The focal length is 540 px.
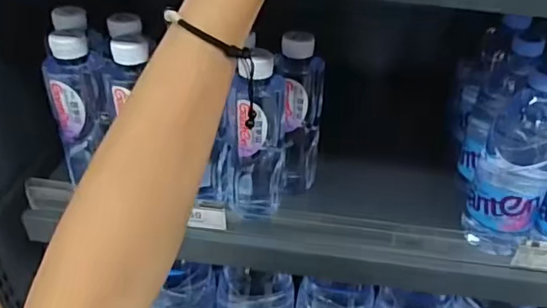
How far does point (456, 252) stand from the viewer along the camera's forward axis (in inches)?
21.17

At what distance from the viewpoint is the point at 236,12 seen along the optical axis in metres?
0.306

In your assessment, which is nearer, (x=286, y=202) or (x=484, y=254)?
(x=484, y=254)

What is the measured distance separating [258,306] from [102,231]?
0.408 meters

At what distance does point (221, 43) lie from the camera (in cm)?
31.0

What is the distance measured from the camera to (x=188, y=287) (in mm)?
694

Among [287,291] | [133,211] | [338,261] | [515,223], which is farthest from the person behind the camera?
[287,291]

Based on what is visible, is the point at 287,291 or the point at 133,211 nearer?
the point at 133,211

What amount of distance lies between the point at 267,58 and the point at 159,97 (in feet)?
0.658

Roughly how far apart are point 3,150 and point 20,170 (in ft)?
0.114

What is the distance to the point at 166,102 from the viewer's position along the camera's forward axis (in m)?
0.313

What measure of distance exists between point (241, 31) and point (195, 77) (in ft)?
0.123

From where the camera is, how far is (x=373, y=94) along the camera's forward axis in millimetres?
798

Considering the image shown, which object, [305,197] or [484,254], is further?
[305,197]

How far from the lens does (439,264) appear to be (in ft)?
1.791

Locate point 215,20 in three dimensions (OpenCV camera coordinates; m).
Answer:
(-0.032, -0.073, 0.305)

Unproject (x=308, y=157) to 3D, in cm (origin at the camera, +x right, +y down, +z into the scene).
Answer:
(4.0, 0.4, 60.3)

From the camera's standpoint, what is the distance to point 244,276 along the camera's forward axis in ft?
2.173

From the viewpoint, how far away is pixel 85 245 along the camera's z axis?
12.23 inches

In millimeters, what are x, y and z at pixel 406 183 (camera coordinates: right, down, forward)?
(185, 40, 735)

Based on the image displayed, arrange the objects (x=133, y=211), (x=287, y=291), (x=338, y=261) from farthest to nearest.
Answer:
(x=287, y=291)
(x=338, y=261)
(x=133, y=211)

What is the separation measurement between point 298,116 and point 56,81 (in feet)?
0.751
